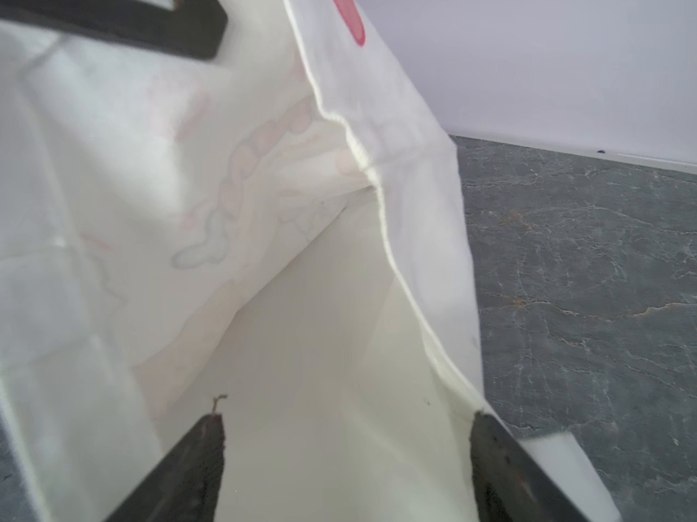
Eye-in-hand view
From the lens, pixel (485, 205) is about 16.1 inches away.
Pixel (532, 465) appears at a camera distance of 3.1 inches.
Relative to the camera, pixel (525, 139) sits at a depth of 17.7 inches.
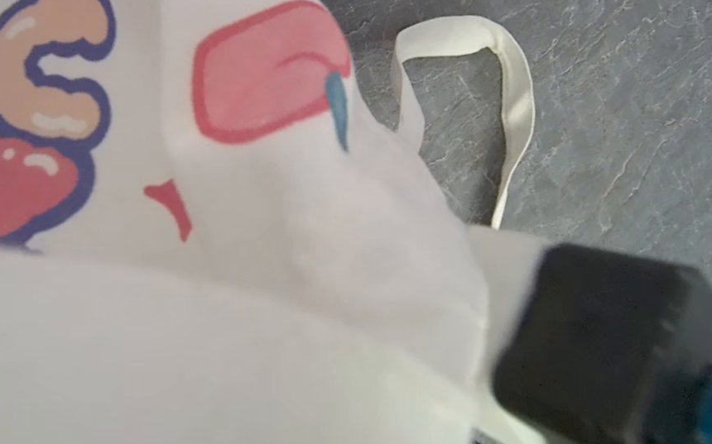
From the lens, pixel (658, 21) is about 18.4 inches away.
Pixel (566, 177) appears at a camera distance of 17.4 inches.
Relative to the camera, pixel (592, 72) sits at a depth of 17.2 inches.
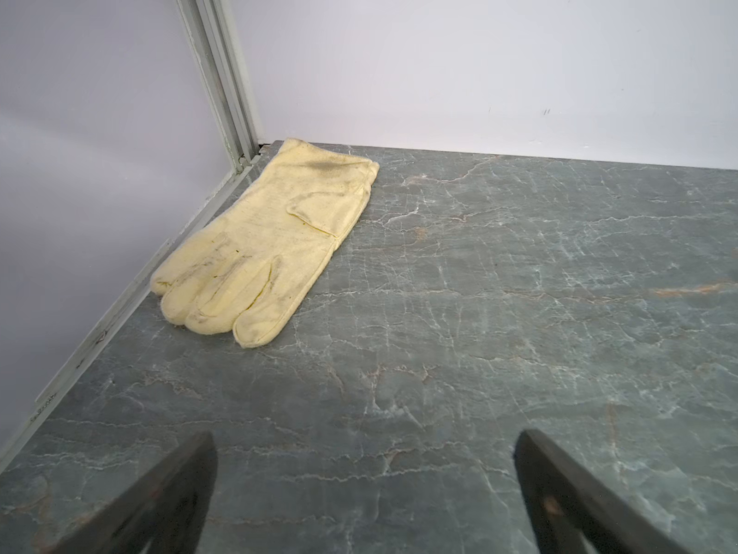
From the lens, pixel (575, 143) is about 15.4 inches away.
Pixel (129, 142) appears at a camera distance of 11.4 inches.
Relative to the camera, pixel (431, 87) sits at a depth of 14.7 inches.
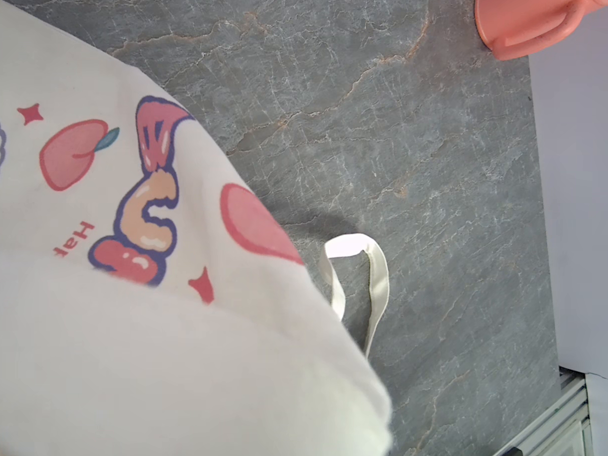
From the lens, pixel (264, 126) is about 13.6 inches away.
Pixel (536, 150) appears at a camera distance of 24.5 inches.
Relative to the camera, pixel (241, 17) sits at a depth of 13.1 inches.
